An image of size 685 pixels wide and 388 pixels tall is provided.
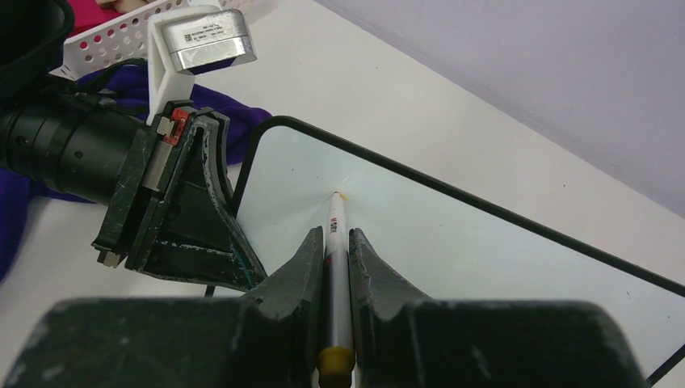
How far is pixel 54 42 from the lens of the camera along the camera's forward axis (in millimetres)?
167

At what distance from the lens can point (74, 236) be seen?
0.317 m

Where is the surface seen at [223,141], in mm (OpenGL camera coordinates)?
(-71, 33, -211)

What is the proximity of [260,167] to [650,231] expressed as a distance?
23.50 inches

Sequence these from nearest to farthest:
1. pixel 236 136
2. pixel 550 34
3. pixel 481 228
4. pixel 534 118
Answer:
pixel 481 228 → pixel 236 136 → pixel 550 34 → pixel 534 118

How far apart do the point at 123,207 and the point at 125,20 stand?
0.919 ft

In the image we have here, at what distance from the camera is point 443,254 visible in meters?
0.210

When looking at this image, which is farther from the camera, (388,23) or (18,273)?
(388,23)

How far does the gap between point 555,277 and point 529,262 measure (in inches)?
0.69

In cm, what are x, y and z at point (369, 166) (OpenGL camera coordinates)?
(1.7, 1.7, -20.1)

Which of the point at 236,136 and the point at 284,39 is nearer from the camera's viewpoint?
the point at 236,136

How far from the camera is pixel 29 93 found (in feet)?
0.565

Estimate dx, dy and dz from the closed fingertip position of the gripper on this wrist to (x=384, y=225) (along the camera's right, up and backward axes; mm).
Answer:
(28, -2, -63)

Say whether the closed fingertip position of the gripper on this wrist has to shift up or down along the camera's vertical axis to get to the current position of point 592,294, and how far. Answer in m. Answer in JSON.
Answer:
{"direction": "down", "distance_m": 0.041}

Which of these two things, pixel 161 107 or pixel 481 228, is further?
pixel 481 228

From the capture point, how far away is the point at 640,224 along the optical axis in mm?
518

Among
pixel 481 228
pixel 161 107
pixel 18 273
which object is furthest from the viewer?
pixel 18 273

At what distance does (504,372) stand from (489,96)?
61.1 cm

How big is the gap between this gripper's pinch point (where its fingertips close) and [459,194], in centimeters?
8.5

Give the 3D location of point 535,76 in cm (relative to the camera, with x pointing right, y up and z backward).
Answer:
(29.0, 17.7, -51.7)

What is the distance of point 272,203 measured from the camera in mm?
224

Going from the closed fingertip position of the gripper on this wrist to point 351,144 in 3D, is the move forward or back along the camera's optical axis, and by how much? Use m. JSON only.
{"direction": "forward", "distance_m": 0.051}

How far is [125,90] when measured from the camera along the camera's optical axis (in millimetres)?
368

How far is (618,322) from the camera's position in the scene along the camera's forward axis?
20.2cm

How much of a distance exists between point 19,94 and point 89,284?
19.3cm

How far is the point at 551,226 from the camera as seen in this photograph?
1.542 ft

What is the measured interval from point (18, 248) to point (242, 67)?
31.4 cm
